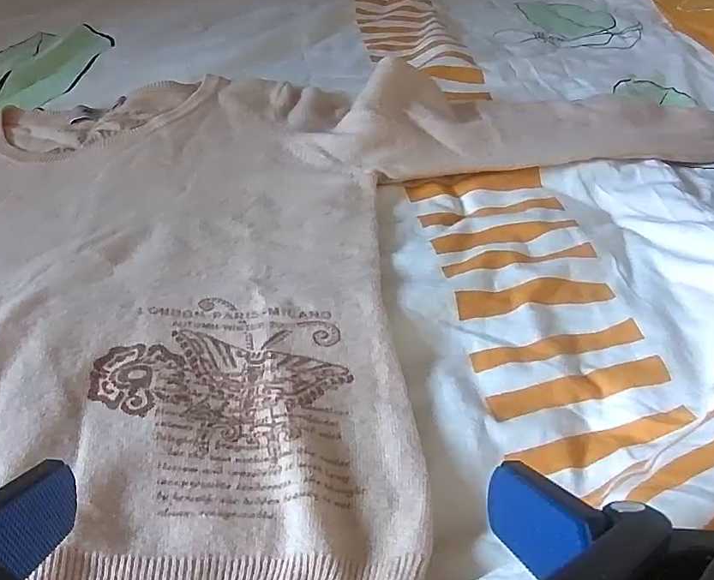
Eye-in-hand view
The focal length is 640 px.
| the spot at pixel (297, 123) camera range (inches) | 17.9 |
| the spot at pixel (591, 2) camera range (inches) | 29.3 |
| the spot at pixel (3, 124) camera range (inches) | 18.4 |
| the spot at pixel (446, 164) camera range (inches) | 16.4 |
